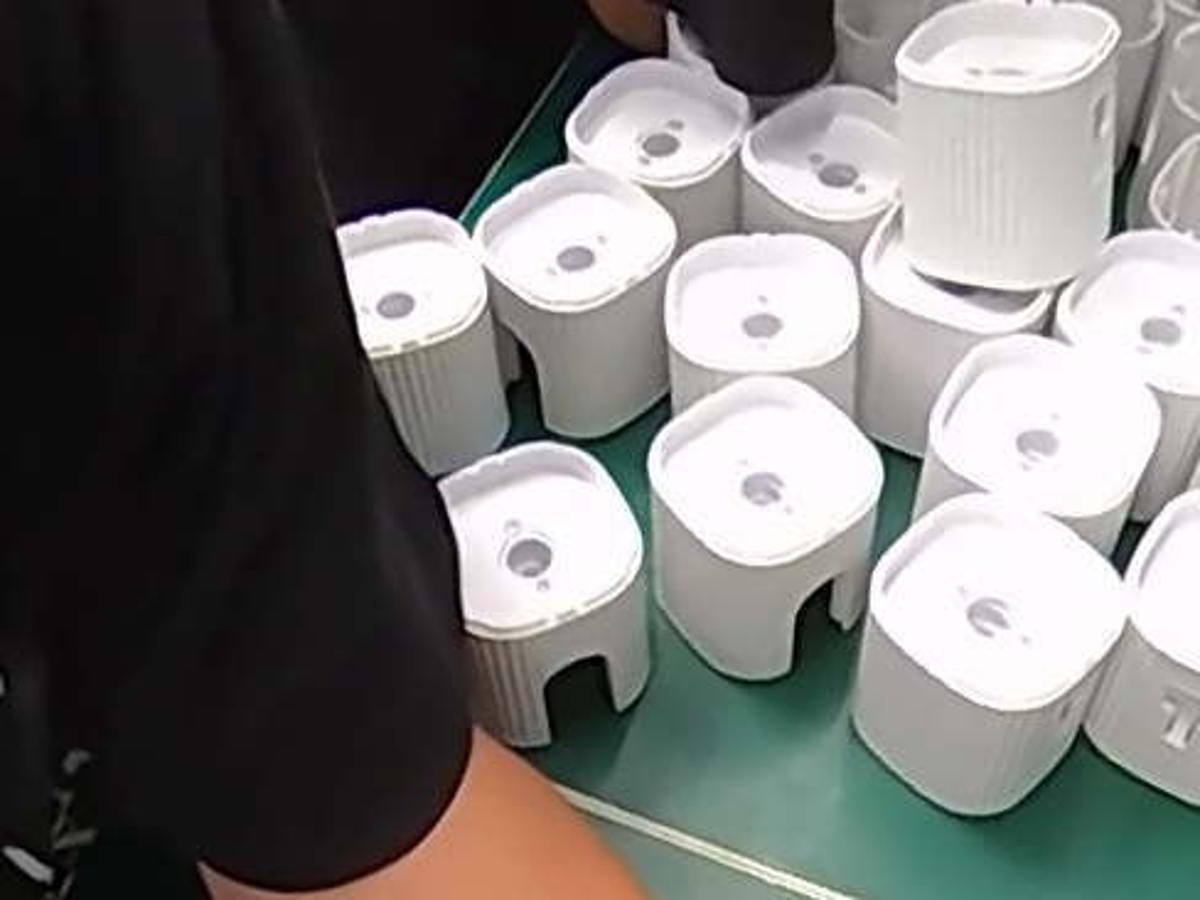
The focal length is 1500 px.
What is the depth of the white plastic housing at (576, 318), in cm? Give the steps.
Endpoints: (576, 162), (576, 439)
True span ~ 8.6 cm
Span in the image = 439 - 162 = 277 px
Depth = focal length * true span / span in the image = 1500 * 8.6 / 277 = 46.6 cm
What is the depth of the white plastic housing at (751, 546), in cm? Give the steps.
Endpoints: (766, 376), (766, 680)
True span ~ 8.4 cm
Span in the image = 680 - 376 = 304 px
Depth = focal length * true span / span in the image = 1500 * 8.4 / 304 = 41.4 cm
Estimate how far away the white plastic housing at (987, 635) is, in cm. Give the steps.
Endpoints: (1040, 511), (918, 793)
True span ~ 7.9 cm
Span in the image = sqrt((1040 - 918)**2 + (793 - 511)**2) = 307 px
Depth = focal length * true span / span in the image = 1500 * 7.9 / 307 = 38.6 cm
